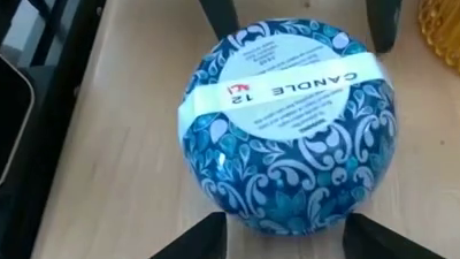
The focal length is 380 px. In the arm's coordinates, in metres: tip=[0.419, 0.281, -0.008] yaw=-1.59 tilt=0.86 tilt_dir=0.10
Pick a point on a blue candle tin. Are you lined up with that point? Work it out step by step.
Blue candle tin: at (289, 124)
Going straight down, the gripper lands at: (292, 231)
Offset right in the picture ≈ 0.001 m
Offset up in the picture ≈ 0.015 m
Picture right, in the arm's axes = (cos(yaw), sin(yaw)) = (cos(-1.59), sin(-1.59)) = (-0.019, -1.000)
Picture up, in the arm's axes = (-sin(yaw), cos(yaw)) = (1.000, -0.019)
Move = offset right × picture right + offset up × picture up = 0.001 × (-0.019, -1.000) + 0.015 × (1.000, -0.019) = (0.015, -0.001) m
New position = tip + move = (0.419, 0.281) + (0.015, -0.001) = (0.434, 0.280) m
Distance to move = √(0.015² + (-0.001)²) = 0.015 m
Lined up (within 0.02 m)? 0.015 < 0.02, so yes
